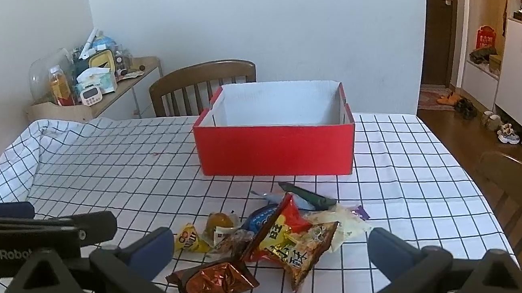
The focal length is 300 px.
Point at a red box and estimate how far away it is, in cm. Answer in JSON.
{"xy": [311, 129], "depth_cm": 48.1}
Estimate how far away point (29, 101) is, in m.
0.83
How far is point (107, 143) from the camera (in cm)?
72.3
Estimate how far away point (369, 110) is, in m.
1.45
